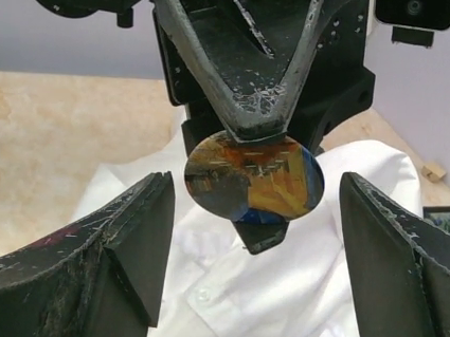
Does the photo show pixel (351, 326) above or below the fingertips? below
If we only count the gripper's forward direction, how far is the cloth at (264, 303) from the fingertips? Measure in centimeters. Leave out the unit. 5.8
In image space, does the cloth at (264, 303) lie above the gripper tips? no
